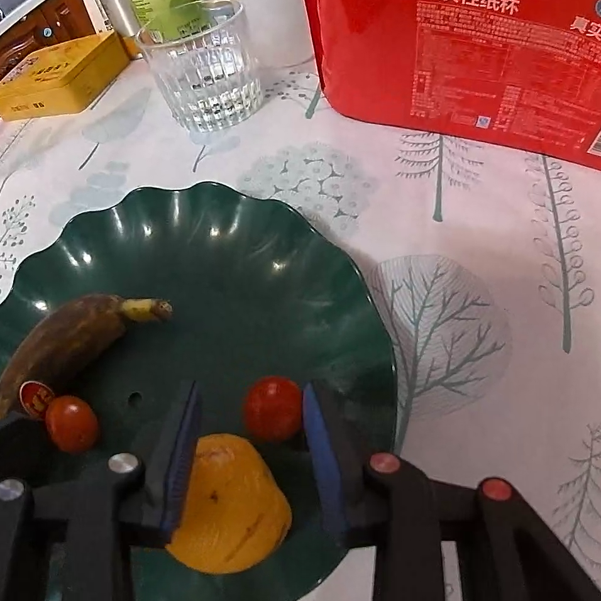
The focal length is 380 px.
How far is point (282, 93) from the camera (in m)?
0.29
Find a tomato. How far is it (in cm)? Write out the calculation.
Pixel: (273, 406)
Edge pixels: (272, 376), (272, 441)
Apparent size = 441 − 376 = 65 px
Physical size ≈ 2.7 cm
Distance from the camera = focal length × physical size / apparent size = 380 × 2.7 / 65 = 15.8 cm
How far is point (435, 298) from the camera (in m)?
0.18
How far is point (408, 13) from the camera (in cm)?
15.3
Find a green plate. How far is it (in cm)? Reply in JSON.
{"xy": [266, 298], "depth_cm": 19.4}
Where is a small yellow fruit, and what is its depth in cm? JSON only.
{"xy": [237, 517], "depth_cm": 11.1}
